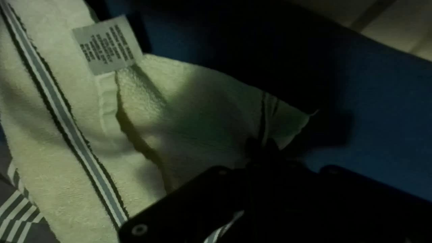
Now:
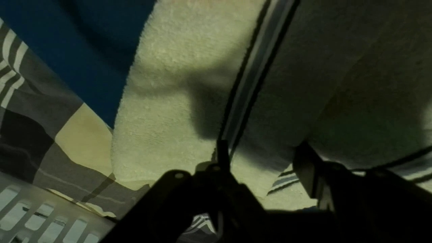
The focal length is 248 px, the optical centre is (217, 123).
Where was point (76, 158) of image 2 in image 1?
out of view
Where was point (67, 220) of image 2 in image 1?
out of view
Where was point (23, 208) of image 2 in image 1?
out of view
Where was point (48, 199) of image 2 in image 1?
out of view
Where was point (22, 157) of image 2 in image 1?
out of view
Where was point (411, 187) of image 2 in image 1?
on the gripper
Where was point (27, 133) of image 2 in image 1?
out of view
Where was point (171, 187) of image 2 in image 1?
on the gripper
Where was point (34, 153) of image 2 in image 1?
out of view
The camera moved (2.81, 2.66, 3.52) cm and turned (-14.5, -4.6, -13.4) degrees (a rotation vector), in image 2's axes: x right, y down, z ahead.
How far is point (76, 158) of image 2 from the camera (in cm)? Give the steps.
Match in image 1: out of view, so can't triangulate
Depth by eye: about 30.0 cm
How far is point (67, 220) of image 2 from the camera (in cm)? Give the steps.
Match in image 1: out of view, so can't triangulate
Depth by eye: about 45.0 cm
